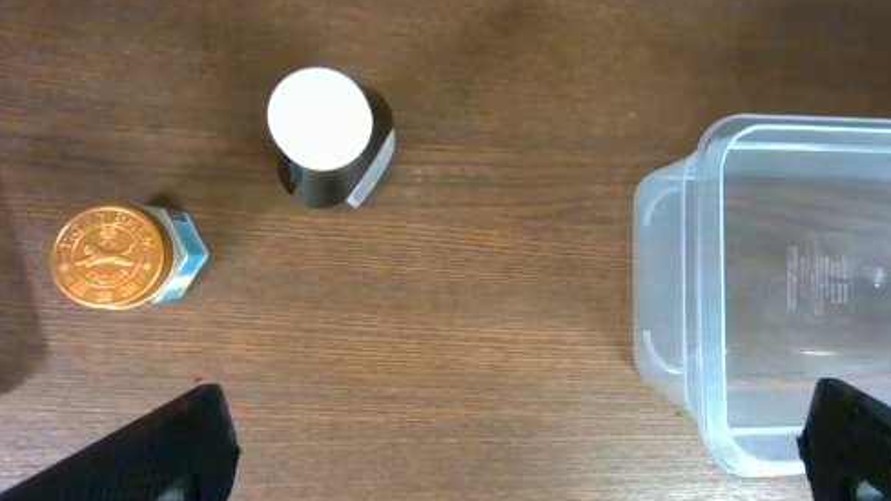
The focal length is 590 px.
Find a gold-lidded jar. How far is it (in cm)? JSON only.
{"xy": [112, 261], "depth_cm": 21.7}
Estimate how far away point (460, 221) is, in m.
0.29
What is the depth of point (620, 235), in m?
0.31
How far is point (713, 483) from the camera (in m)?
0.31
